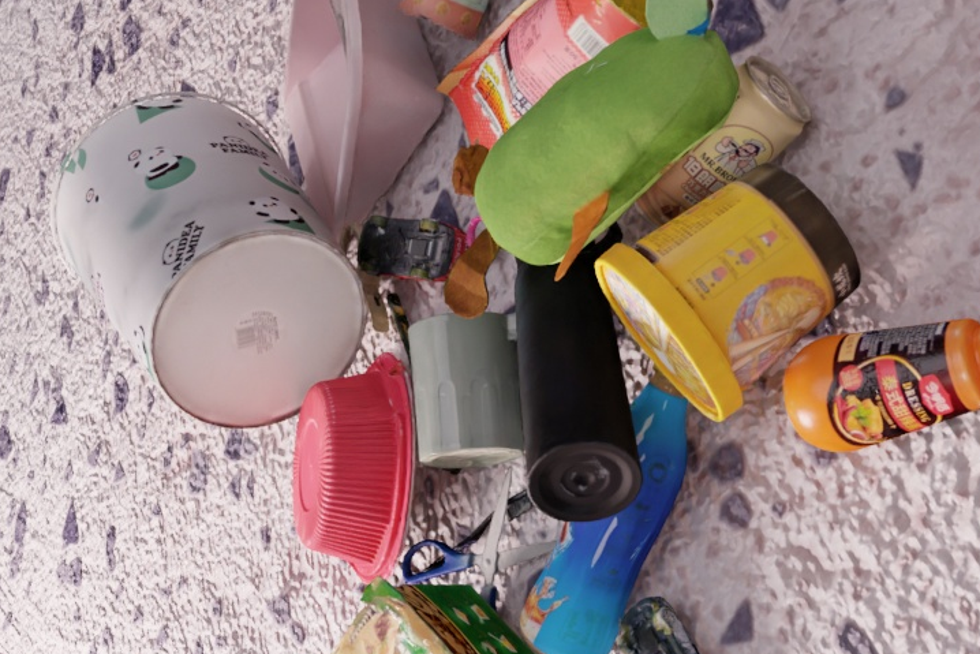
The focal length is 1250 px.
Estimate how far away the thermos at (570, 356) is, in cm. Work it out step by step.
Opposite edges: (583, 249), (605, 517)
Actual span across the view: about 17.4 cm
Apparent span = sqrt((605 - 583)^2 + (517 - 249)^2) = 269 px
Depth = focal length * actual span / apparent span = 1250 * 17.4 / 269 = 80.9 cm
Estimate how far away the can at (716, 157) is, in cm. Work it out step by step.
Opposite edges: (774, 65), (656, 225)
Actual span across the view: about 12.7 cm
Apparent span = sqrt((774 - 656)^2 + (225 - 65)^2) = 199 px
Depth = focal length * actual span / apparent span = 1250 * 12.7 / 199 = 79.8 cm
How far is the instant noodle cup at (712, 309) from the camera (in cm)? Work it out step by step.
Opposite edges: (648, 358), (814, 194)
Actual span across the view: about 13.6 cm
Apparent span = sqrt((814 - 648)^2 + (358 - 194)^2) = 233 px
Depth = focal length * actual span / apparent span = 1250 * 13.6 / 233 = 73.0 cm
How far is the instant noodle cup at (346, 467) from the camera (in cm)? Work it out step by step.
Opposite edges: (378, 356), (376, 578)
Actual span across the view: about 17.9 cm
Apparent span = sqrt((378 - 376)^2 + (578 - 356)^2) = 222 px
Depth = focal length * actual span / apparent span = 1250 * 17.9 / 222 = 100.8 cm
